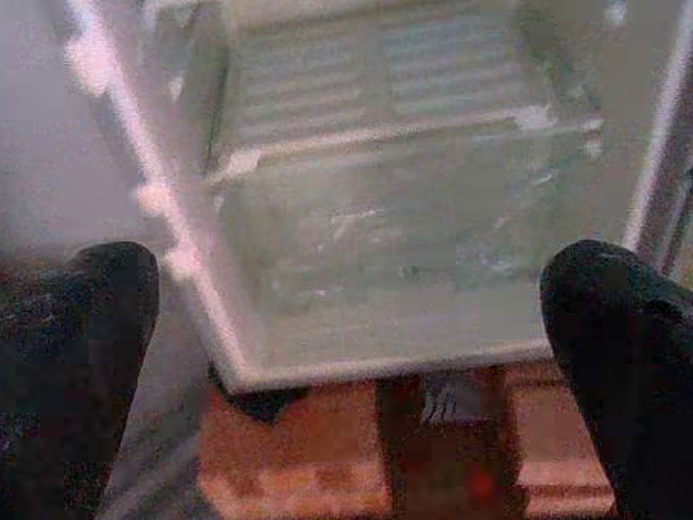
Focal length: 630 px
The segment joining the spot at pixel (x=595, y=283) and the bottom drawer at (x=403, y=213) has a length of fifty-nine centimetres.
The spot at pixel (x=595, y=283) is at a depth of nine centimetres.
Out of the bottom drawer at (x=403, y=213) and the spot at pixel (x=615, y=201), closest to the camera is the spot at pixel (x=615, y=201).
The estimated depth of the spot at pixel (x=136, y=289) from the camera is nine centimetres.
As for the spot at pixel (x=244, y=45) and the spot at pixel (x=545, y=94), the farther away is the spot at pixel (x=244, y=45).
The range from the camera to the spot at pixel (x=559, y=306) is ten centimetres.
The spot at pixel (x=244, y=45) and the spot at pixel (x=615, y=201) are forty-four centimetres apart.
